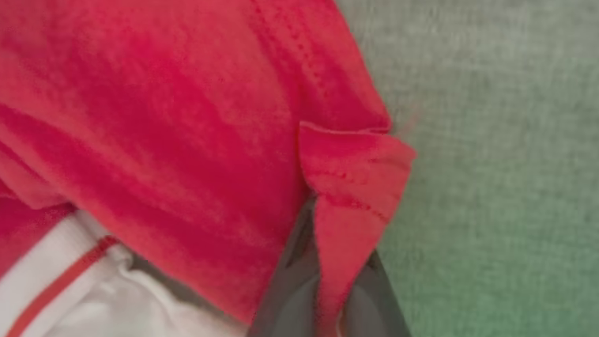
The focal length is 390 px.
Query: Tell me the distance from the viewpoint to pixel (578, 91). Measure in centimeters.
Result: Pixel (578, 91) sits about 7.8 cm away.
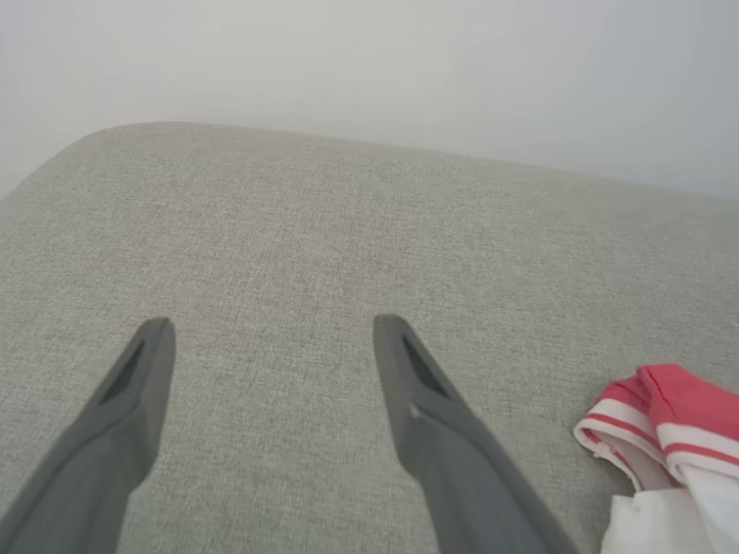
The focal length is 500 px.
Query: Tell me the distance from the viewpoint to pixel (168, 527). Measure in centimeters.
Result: Pixel (168, 527) sits about 16.8 cm away.
